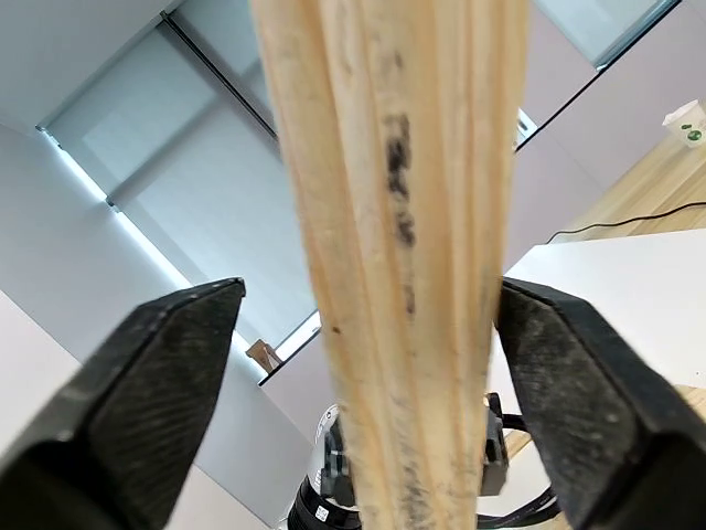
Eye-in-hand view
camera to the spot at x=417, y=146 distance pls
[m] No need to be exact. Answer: Depth: 0.06 m.
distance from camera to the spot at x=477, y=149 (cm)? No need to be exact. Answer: About 6 cm.
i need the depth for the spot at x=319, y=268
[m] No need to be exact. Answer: Maybe 0.07 m.
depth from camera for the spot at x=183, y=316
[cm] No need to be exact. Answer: 7 cm.
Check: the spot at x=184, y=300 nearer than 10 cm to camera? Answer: yes
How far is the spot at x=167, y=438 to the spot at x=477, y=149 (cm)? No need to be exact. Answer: About 8 cm.
